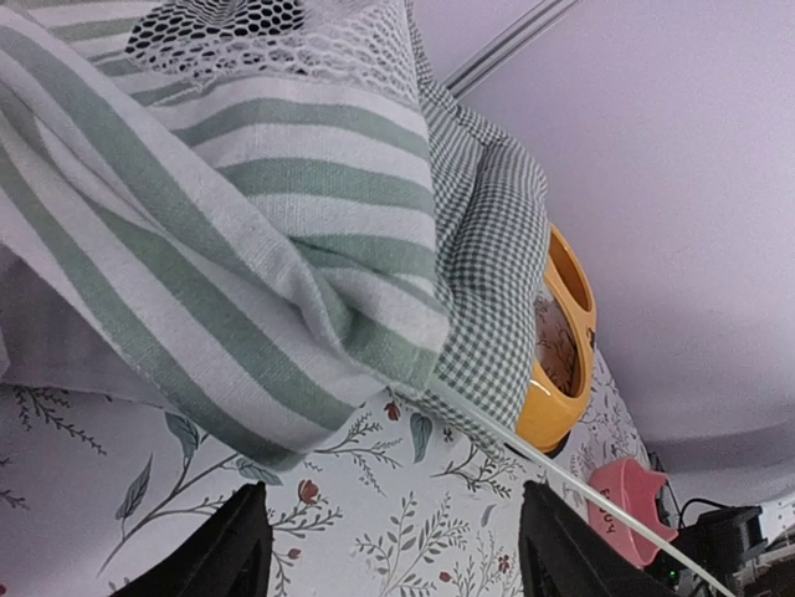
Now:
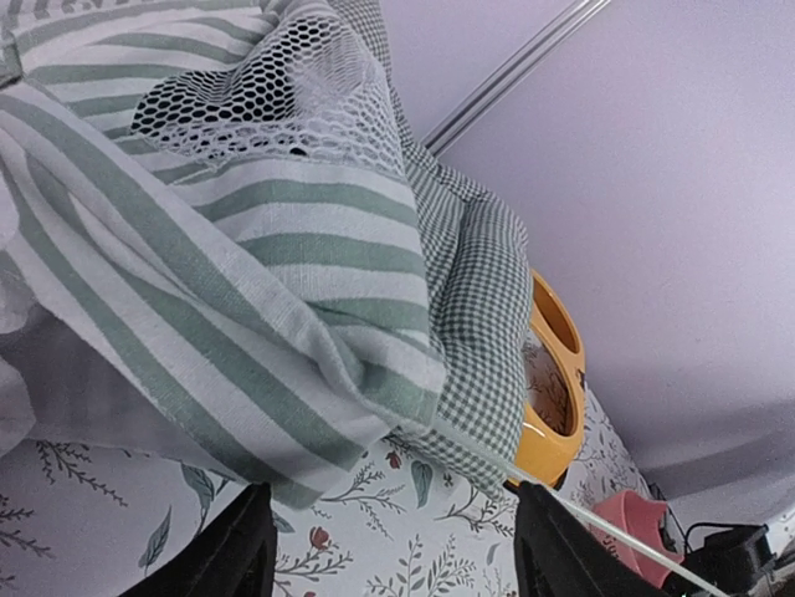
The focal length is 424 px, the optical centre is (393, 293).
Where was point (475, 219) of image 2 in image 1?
[493, 163]
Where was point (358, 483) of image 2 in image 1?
[353, 434]
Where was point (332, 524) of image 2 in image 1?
[322, 477]
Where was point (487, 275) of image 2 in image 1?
[503, 222]
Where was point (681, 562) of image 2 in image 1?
[673, 540]
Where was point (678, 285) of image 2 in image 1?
[697, 252]
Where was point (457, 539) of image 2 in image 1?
[453, 498]
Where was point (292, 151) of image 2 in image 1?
[288, 69]
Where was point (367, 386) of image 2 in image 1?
[352, 341]
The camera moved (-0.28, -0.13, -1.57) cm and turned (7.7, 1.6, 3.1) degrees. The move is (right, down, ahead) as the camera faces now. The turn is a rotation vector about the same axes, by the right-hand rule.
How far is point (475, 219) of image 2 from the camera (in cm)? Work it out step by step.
In image 1: (493, 163)
Lens distortion: small
With the camera's turn undone = (493, 163) rotated by (-7.7, -1.6, -3.1) degrees = (472, 219)
Shift in x = 472 - 475 = -3 px, too small to triangulate
Estimated depth ≈ 38.1 cm
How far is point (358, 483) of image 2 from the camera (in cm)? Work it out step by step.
In image 1: (353, 434)
Lens distortion: too large to triangulate
Estimated depth ≈ 21.7 cm
